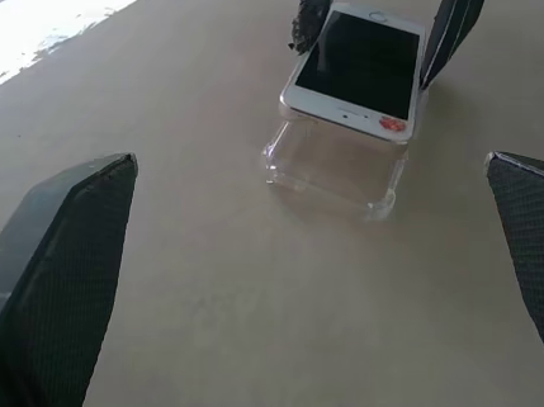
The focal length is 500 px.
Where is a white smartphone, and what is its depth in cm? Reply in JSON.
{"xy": [355, 81], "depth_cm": 23.0}
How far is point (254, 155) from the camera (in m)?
0.225
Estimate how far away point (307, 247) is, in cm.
19.1
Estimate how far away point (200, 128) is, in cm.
23.4
